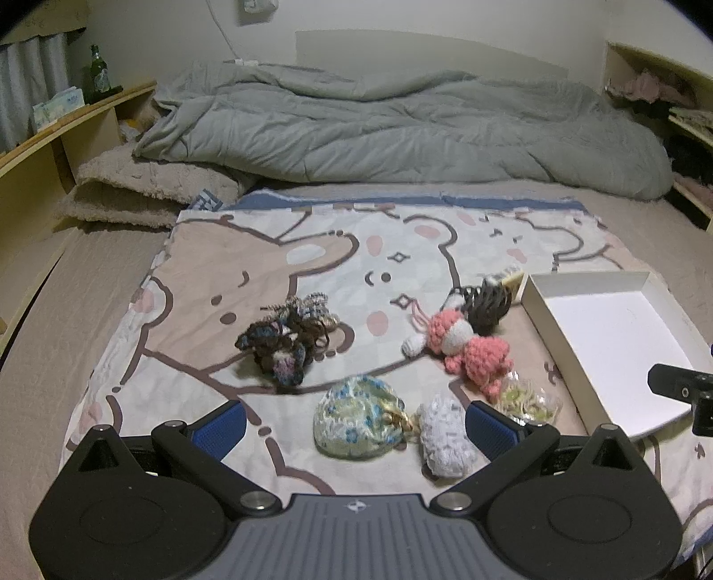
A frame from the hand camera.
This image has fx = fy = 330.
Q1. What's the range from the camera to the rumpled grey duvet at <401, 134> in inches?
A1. ~29.4 inches

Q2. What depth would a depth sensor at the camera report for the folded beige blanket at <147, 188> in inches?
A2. ~22.5 inches

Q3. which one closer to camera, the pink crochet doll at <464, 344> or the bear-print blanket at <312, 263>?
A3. the pink crochet doll

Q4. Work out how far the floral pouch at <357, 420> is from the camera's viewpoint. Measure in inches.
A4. ~12.3 inches

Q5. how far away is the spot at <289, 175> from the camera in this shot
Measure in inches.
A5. ~28.3 inches

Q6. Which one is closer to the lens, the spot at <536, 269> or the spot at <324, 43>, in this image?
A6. the spot at <536, 269>

